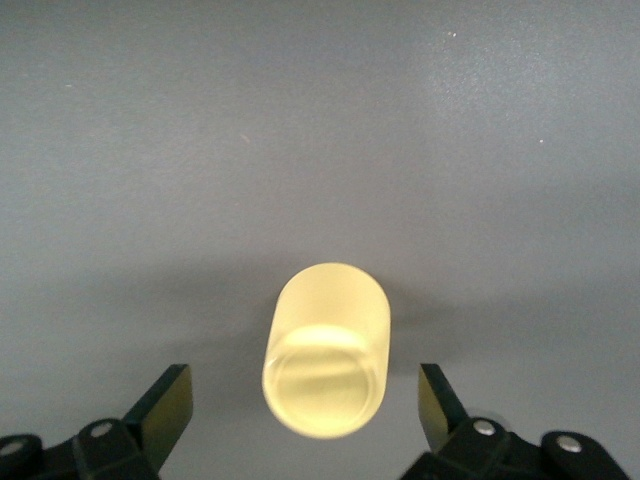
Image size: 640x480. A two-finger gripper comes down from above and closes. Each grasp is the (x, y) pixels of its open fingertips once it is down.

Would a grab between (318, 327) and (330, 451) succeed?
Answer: No

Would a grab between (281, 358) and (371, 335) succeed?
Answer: No

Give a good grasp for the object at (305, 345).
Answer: [[251, 341], [402, 348]]

